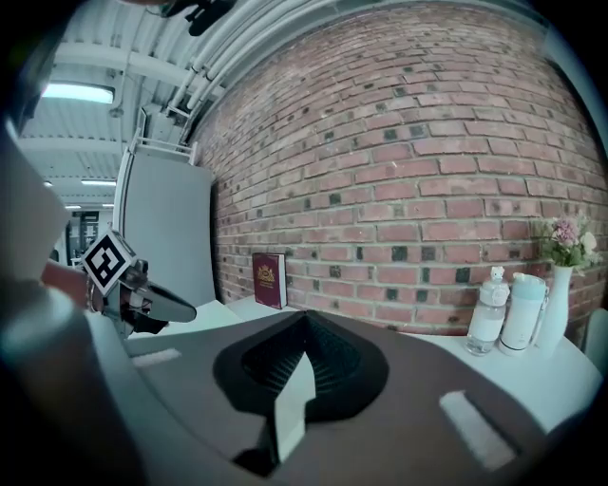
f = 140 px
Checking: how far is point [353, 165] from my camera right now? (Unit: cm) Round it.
roughly 39 centimeters
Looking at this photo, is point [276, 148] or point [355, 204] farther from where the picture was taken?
point [276, 148]
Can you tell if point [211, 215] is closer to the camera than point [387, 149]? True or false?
false
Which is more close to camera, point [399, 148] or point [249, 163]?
point [399, 148]
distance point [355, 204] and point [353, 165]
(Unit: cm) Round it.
roughly 12 centimeters
